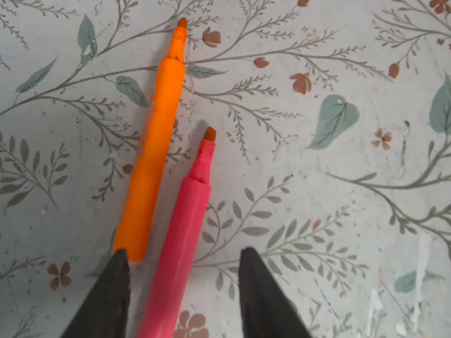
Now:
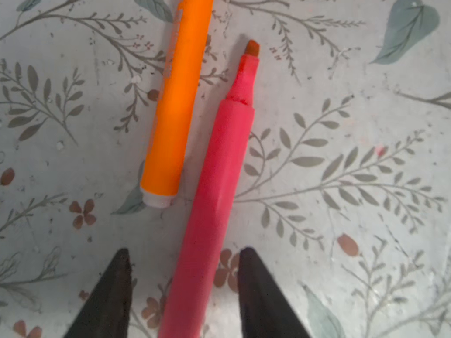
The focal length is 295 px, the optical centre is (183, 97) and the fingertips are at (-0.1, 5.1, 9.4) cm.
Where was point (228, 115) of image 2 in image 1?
[189, 189]
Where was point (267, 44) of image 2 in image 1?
[224, 129]
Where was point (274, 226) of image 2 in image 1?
[227, 289]
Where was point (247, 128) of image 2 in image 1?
[205, 200]
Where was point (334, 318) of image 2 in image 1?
out of view
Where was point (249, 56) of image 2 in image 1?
[207, 140]
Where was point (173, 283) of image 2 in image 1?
out of view
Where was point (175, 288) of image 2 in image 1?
out of view
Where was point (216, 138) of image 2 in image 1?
[179, 208]
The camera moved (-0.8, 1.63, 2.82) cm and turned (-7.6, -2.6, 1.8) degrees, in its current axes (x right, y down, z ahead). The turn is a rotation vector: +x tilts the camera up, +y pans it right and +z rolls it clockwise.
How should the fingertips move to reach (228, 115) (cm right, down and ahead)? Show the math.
In image 1: (189, 189)
Lens distortion: small, but non-square pixels can throw off triangulation
Depth ≈ 11.7 cm
Right of the camera = (x - centre x) × depth / focal length = (228 - 183) × 11.7 / 295 = 1.8 cm
Down from the camera = (y - centre y) × depth / focal length = (115 - 97) × 11.7 / 295 = 0.7 cm
Offset = (right, down, depth) - fingertips = (1.8, 0.7, 11.7) - (-0.1, 5.1, 9.4) = (1.9, -4.4, 2.3) cm
Is that point where the fingertips would close? no
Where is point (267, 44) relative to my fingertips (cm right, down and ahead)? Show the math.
In image 1: (224, 129)
Lens distortion: small, but non-square pixels can throw off triangulation
Depth ≈ 13.1 cm
Right of the camera ≈ 3.7 cm
Down from the camera ≈ -2.2 cm
Offset = (right, down, depth) - fingertips = (3.7, -2.2, 13.1) - (-0.1, 5.1, 9.4) = (3.8, -7.3, 3.7) cm
Is that point where the fingertips would close? no
